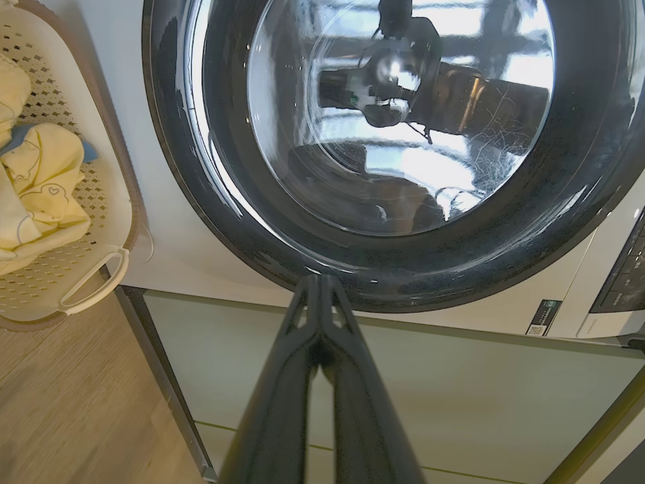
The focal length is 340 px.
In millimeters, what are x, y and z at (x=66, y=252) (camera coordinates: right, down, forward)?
(-324, 14, 416)

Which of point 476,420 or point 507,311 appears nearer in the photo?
point 507,311

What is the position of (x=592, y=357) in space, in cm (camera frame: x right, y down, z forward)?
(36.2, 15.5, 44.2)

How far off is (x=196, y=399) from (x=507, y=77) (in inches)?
32.20

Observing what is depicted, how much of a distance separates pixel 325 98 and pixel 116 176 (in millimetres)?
293

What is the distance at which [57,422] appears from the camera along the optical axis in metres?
0.523

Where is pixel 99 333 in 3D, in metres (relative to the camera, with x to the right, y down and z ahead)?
(-0.402, 0.166, 0.599)

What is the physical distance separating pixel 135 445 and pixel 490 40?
37.55 inches

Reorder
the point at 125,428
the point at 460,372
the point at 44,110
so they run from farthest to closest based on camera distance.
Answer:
the point at 125,428
the point at 460,372
the point at 44,110

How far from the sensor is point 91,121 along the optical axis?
396 millimetres

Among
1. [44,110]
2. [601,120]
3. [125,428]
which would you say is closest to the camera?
[601,120]

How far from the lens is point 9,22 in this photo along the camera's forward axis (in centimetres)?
29.8

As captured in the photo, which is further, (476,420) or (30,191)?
(476,420)

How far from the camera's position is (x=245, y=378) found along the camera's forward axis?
65.5 cm

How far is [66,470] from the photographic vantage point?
0.548 m

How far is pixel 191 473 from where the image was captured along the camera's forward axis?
99.4 centimetres

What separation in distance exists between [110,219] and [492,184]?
1.571 feet

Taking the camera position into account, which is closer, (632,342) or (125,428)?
(632,342)

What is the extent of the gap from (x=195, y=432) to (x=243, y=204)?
76.0cm

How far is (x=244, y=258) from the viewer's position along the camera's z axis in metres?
0.429

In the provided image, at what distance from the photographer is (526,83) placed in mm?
313

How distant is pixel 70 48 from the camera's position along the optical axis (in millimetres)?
341

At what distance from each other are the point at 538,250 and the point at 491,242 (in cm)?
4.7
